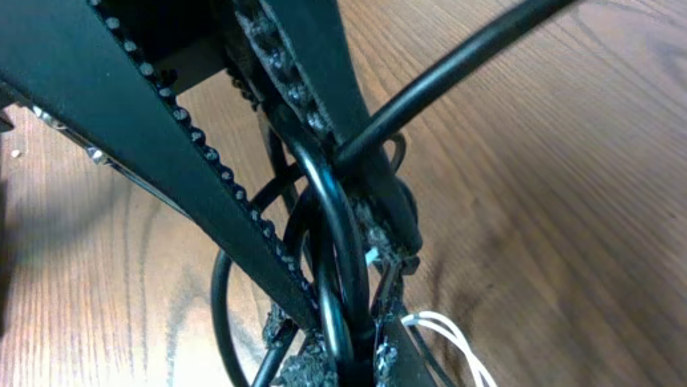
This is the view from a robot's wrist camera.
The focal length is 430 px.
From this vantage point, how far off is the surface at x=253, y=274 (cm)? Return JSON. -> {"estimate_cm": 7.8}
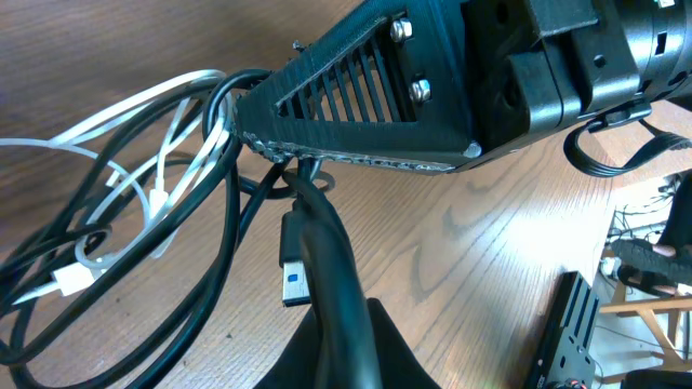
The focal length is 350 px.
From this vantage point, how far off is the surface at x=54, y=68 (cm)? Return JSON. -> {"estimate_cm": 26.9}
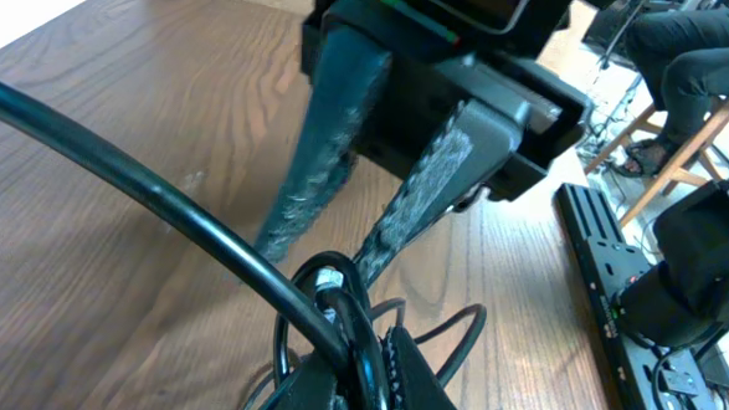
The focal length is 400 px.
From this vantage point, how far off is the surface at x=252, y=143 (cm)? Return JSON. -> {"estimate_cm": 48.6}
